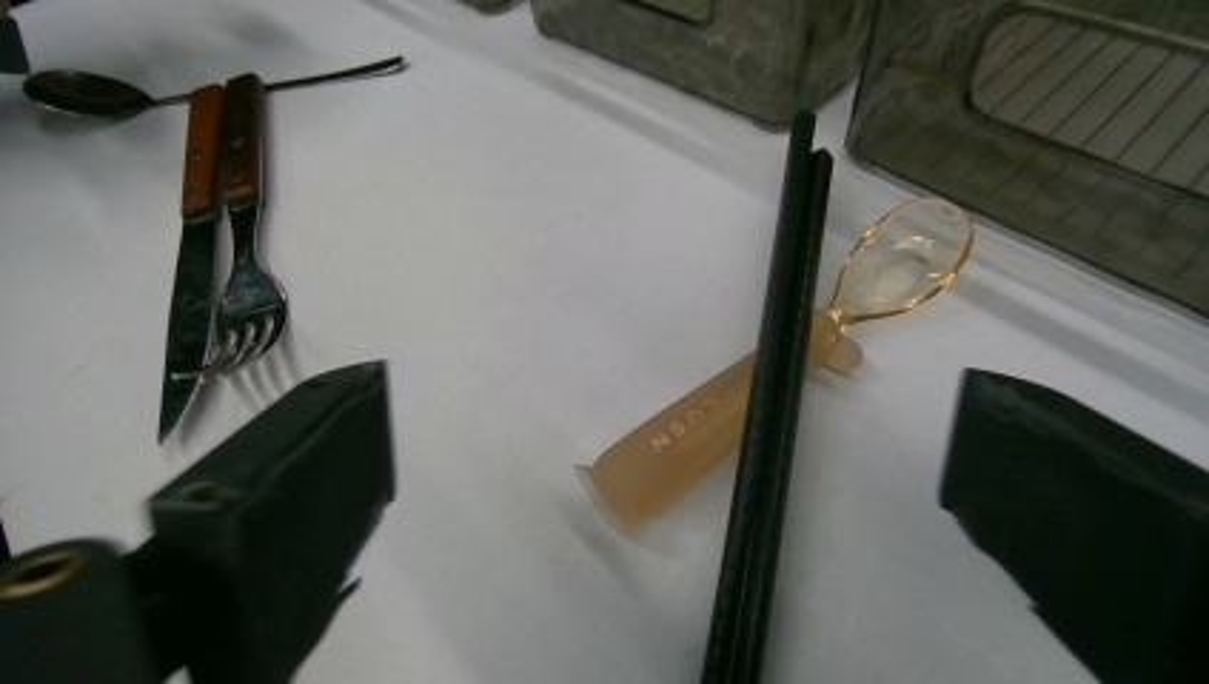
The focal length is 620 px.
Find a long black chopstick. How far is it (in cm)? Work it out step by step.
Location: (771, 434)
Edge pixels: (751, 397), (798, 404)
Size in pixels = √((798 − 751)² + (404 − 397)²) = 48 px
Actual size ≈ 1.1 cm
Depth = focal length × actual size / size in pixels = 620 × 1.1 / 48 = 14.2 cm
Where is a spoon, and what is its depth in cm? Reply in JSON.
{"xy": [913, 249], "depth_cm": 18.2}
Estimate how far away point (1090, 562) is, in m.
0.06
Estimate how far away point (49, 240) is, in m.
0.25
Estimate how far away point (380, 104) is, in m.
0.28
